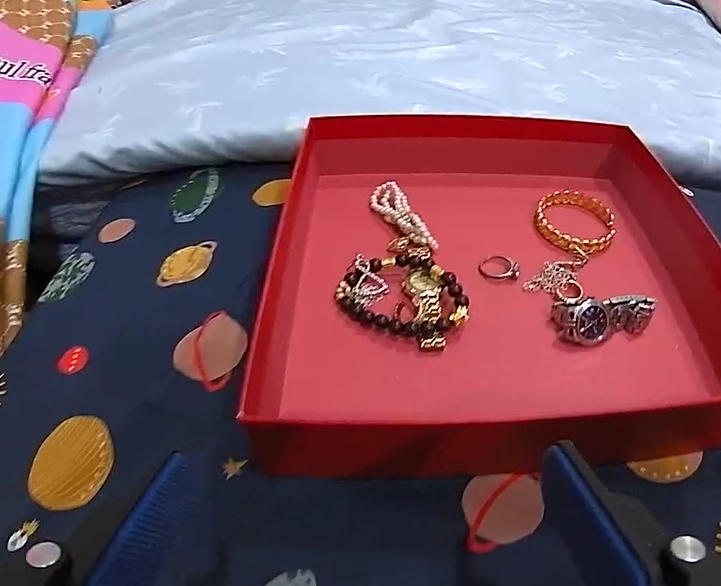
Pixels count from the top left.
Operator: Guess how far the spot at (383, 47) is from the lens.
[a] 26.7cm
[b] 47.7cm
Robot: [b]
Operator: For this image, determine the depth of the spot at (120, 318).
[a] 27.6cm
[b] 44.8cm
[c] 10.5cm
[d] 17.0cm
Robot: [a]
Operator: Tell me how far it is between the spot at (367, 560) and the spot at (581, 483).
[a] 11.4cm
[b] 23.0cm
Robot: [a]
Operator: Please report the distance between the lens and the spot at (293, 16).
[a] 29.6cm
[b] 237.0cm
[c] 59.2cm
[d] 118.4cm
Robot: [c]
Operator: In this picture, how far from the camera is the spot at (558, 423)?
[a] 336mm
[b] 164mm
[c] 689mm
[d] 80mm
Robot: [b]
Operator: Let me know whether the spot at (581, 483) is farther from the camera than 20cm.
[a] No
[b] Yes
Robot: [a]
